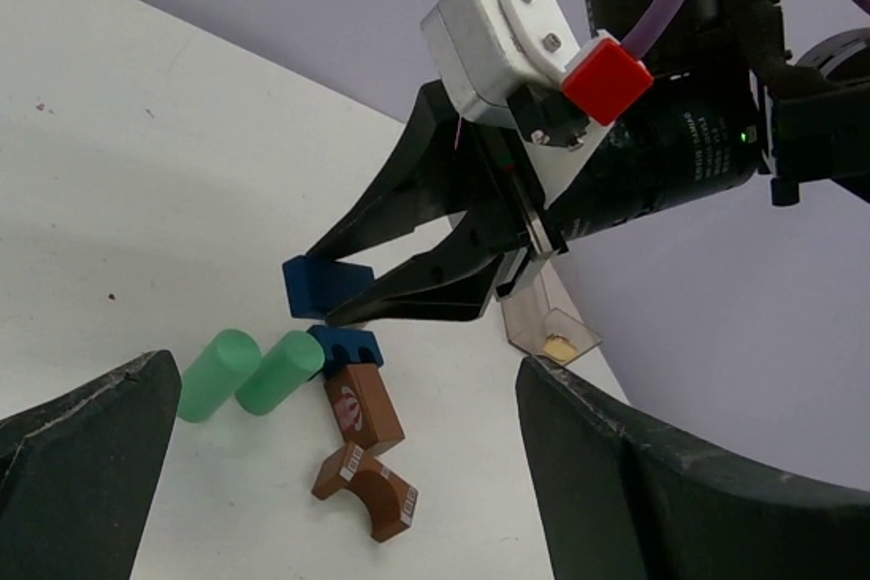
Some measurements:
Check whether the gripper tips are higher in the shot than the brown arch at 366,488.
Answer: yes
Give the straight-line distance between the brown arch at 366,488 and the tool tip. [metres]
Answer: 0.28 m
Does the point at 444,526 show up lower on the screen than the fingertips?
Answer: yes
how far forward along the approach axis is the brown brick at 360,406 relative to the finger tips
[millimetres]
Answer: 131 mm
